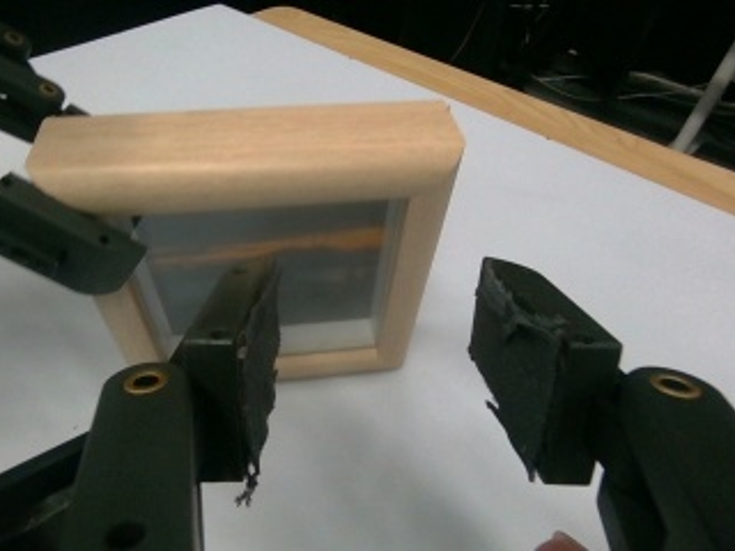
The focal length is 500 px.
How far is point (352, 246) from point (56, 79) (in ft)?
1.258

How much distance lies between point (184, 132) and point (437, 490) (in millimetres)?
158

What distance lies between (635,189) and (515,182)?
0.263 ft

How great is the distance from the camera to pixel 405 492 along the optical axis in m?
0.194

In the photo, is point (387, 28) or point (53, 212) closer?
point (53, 212)

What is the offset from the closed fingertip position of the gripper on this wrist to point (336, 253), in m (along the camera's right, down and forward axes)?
(-0.011, -0.014, 0.059)

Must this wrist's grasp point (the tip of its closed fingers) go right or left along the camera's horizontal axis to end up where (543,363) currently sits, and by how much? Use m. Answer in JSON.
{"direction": "right", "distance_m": 0.026}

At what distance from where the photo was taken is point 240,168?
0.131 m

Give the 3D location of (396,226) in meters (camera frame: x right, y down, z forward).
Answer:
(0.009, -0.016, 0.163)

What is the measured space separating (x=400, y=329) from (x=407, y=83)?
0.985 feet

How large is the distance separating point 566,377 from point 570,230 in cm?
26.1

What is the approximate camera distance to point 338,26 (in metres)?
0.573

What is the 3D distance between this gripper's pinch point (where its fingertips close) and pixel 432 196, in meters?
0.055

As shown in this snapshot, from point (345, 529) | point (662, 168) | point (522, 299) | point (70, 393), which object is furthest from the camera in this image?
point (662, 168)

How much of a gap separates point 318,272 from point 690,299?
216 millimetres

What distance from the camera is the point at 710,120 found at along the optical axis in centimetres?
172.2

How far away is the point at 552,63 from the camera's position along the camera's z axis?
1.938 metres

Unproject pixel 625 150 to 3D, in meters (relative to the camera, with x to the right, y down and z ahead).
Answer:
(0.210, -0.103, 0.424)

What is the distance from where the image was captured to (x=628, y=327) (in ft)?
0.861

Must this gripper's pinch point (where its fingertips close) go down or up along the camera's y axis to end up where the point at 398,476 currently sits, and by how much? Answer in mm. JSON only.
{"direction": "down", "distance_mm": 73}

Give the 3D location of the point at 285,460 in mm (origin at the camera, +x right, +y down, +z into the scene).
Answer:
(-33, 74, 198)

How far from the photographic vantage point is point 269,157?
13.3 cm

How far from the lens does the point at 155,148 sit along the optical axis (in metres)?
0.132

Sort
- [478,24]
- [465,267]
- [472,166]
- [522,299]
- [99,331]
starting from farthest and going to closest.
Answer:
[478,24]
[472,166]
[465,267]
[99,331]
[522,299]

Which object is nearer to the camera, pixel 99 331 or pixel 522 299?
pixel 522 299

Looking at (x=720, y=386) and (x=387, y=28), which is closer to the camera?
(x=720, y=386)

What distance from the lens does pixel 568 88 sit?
183.4 cm
